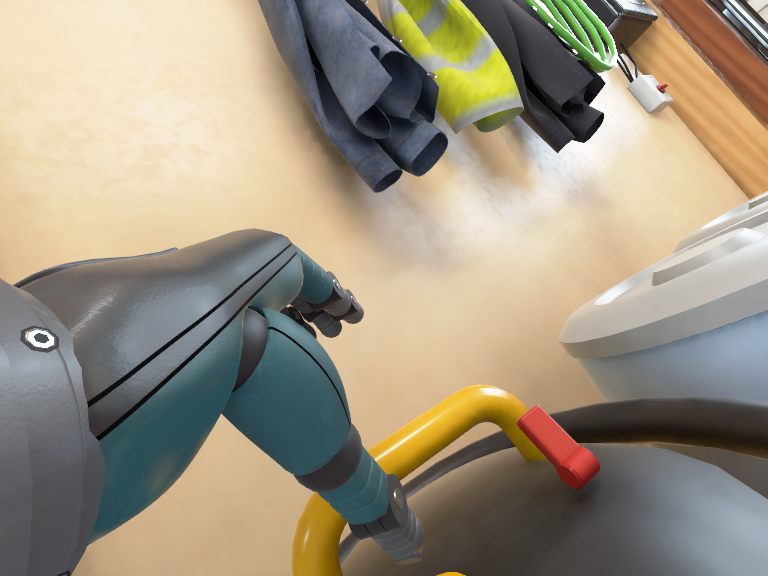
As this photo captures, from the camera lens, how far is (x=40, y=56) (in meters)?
0.586

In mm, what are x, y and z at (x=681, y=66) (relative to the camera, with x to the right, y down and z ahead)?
(1468, -1093, 1738)

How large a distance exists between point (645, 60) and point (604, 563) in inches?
98.23

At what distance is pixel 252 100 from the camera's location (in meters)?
0.727

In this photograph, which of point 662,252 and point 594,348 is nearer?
point 594,348

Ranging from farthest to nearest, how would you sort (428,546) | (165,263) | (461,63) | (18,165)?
(461,63) > (18,165) > (428,546) > (165,263)

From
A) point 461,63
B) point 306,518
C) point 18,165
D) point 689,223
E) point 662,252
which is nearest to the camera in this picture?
point 306,518

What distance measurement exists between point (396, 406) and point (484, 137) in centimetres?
80.9

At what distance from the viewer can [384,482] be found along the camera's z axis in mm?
119

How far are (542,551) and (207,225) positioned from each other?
597 mm

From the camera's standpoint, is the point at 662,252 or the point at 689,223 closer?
the point at 662,252

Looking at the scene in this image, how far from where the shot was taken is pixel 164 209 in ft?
1.838

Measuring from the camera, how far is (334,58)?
1.969ft

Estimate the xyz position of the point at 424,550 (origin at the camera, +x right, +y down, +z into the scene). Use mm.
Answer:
(23, 147, 197)

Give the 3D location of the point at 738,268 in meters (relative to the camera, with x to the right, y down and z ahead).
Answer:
(0.299, -0.016, 0.297)

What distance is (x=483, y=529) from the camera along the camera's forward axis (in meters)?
0.186

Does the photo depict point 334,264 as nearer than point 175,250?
No

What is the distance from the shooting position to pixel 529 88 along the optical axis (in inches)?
40.69

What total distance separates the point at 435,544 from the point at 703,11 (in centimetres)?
253.8

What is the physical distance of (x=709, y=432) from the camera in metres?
0.238

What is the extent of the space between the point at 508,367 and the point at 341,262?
387 mm

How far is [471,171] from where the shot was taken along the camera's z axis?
92.0 centimetres

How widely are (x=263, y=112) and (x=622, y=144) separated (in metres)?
1.364
